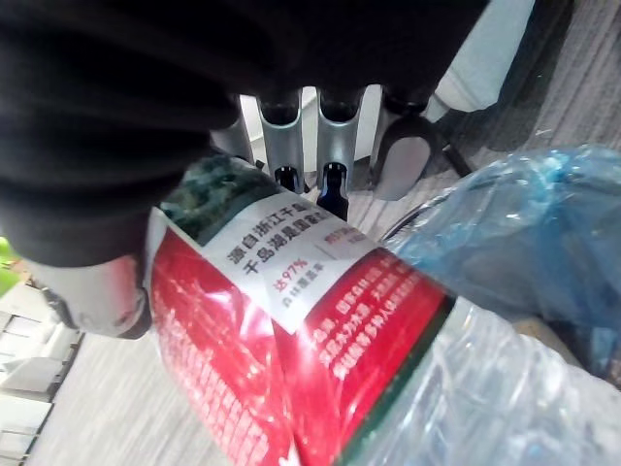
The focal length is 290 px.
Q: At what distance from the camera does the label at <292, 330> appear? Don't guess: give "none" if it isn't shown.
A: 2.4 inches
